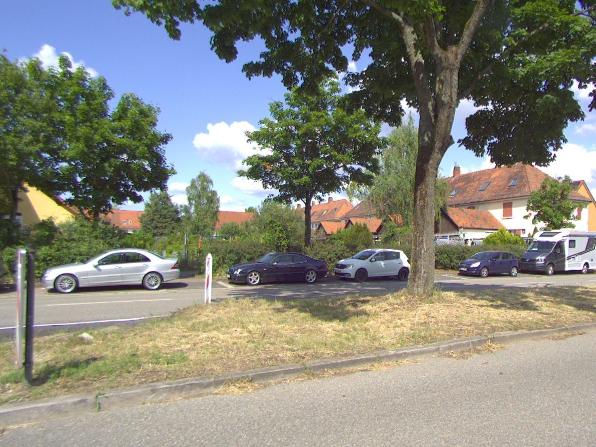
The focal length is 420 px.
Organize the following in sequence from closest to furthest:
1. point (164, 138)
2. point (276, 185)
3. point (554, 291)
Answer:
point (554, 291), point (164, 138), point (276, 185)

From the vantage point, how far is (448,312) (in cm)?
720

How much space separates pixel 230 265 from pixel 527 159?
1196cm

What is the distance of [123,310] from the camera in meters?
9.26

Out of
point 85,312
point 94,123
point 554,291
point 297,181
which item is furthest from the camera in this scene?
point 297,181

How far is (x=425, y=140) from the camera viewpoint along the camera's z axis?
8.67m

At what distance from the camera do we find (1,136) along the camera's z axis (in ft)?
51.4

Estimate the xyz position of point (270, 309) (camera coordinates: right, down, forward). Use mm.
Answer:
(-502, 1512, 7797)

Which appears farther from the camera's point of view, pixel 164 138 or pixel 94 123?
pixel 164 138

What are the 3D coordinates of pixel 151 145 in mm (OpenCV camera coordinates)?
(-6280, -3221, 19068)

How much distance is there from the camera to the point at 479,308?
7.65 metres

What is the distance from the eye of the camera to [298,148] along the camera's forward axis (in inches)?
869

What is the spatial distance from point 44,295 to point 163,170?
817 cm

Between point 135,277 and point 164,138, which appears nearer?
point 135,277

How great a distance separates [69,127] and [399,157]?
2829 centimetres

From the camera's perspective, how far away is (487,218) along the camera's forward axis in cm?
4167

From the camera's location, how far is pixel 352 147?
2420 cm

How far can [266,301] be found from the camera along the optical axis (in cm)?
866

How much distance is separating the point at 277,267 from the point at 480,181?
36.3 m

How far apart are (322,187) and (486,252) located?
34.3 ft

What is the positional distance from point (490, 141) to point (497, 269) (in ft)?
55.1

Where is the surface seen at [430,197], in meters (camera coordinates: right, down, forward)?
(2.83, -0.53, 8.87)

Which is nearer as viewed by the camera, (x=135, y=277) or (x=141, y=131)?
(x=135, y=277)
